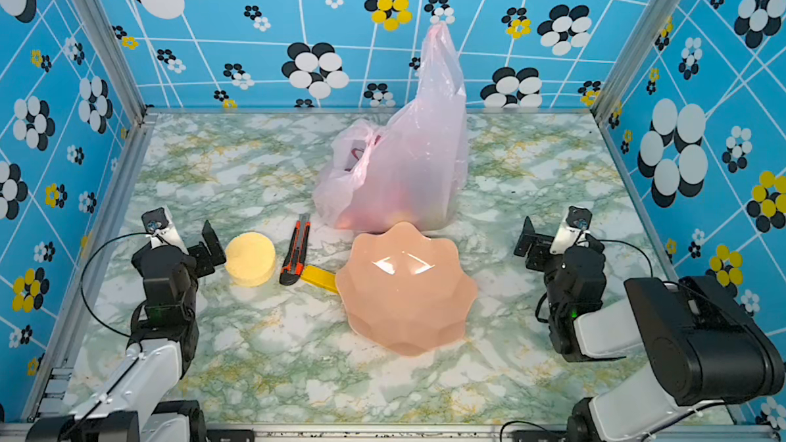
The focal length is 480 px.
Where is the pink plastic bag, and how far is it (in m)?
(404, 169), 0.901 m
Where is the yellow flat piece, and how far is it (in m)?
(316, 276), 0.938 m
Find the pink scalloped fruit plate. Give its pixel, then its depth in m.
(403, 289), 0.927 m
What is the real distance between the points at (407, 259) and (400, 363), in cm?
19.4
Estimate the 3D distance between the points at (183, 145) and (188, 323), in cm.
56.5
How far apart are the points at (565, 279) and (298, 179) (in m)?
0.582
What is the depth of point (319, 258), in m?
0.971
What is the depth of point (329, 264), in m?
0.967
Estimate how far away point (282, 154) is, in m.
1.146
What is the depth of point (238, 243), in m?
0.970
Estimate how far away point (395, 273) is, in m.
0.941
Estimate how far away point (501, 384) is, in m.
0.821
